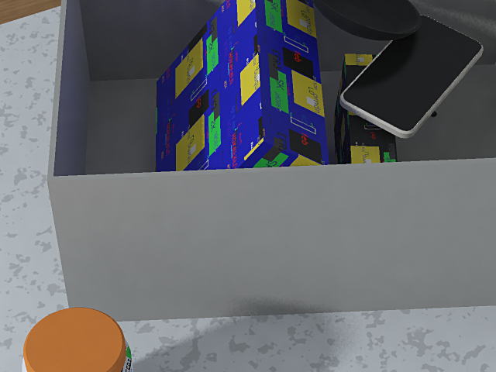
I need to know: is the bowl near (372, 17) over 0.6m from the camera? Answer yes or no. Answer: yes
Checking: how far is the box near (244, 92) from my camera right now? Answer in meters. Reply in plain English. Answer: Depth: 1.23m.
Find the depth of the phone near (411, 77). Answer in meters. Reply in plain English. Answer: Roughly 1.28m.
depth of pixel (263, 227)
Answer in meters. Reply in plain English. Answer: That's 1.18m.
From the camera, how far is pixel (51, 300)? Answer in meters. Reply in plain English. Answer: The camera is 1.27m from pixel (51, 300).
